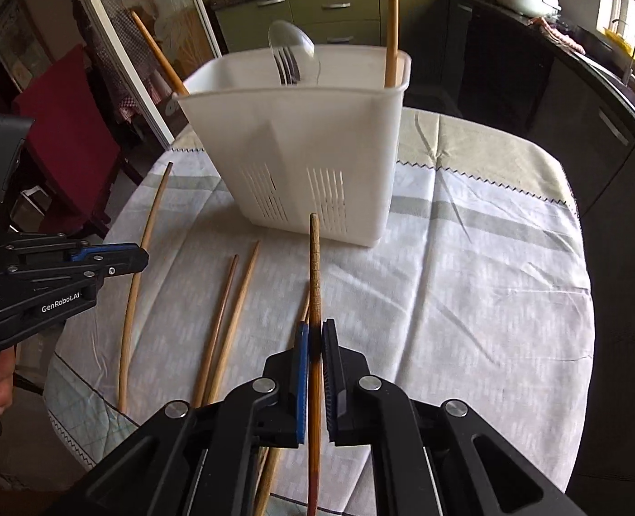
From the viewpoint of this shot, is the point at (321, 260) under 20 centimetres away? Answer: no
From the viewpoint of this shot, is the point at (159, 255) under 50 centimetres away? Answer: yes
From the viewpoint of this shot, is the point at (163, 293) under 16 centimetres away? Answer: no
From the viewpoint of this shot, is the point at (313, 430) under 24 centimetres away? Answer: yes
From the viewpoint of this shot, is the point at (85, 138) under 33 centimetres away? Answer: no
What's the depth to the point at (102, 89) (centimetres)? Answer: 77.7 centimetres
